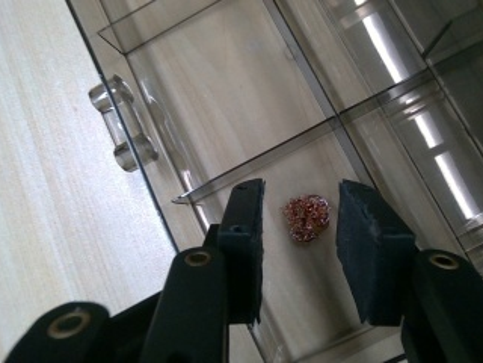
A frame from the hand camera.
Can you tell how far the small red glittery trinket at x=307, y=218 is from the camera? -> The small red glittery trinket at x=307, y=218 sits about 12.3 centimeters away.
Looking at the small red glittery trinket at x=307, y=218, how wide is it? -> Probably around 1.6 centimeters.
